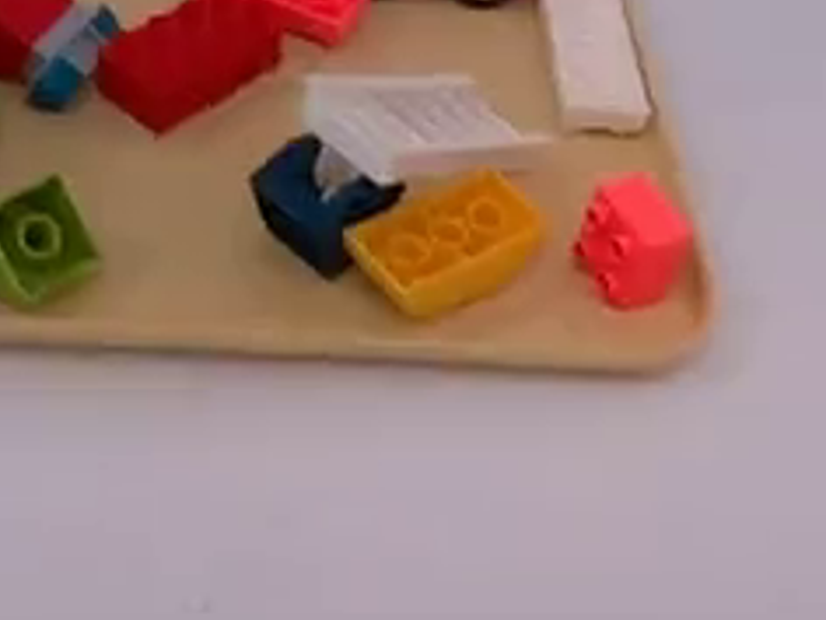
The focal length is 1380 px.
In this photo, with respect to the small green block at (40, 253), does the yellow block at (453, 246) appear left or right? Right.
Would the yellow block at (453, 246) be narrow enough to fit between fingers spread 0.68 inches apart? Reply YES or NO. NO.
